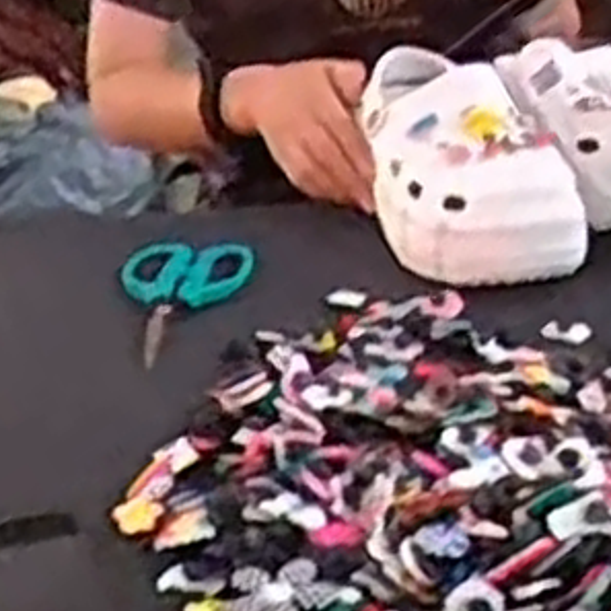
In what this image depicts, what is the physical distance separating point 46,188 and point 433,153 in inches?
62.69

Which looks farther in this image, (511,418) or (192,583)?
(511,418)

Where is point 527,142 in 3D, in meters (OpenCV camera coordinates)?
(0.140, -0.102, 0.919)

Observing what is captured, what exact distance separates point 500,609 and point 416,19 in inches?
28.08

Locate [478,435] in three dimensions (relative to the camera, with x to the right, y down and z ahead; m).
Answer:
(0.085, 0.064, 0.723)

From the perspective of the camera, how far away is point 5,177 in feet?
7.93

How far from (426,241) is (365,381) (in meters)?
0.15

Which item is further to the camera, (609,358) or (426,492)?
(609,358)

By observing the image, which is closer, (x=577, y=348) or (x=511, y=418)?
(x=511, y=418)

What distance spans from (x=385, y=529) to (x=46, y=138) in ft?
6.02

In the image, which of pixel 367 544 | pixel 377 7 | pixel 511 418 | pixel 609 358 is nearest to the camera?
pixel 367 544

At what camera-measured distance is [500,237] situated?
0.90 metres

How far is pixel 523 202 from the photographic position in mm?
904

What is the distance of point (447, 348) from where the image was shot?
850 mm

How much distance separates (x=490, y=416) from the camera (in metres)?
0.75

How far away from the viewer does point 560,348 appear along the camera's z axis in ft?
2.79

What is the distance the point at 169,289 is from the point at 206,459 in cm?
20.6

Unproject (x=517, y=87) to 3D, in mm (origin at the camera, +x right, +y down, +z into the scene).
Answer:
(143, -147, 988)

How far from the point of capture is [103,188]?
2.44 m

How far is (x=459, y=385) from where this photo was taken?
2.612ft

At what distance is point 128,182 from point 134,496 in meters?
1.75

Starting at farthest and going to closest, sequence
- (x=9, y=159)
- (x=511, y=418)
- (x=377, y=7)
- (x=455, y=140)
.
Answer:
(x=9, y=159), (x=377, y=7), (x=455, y=140), (x=511, y=418)

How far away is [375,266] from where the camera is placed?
99.6cm
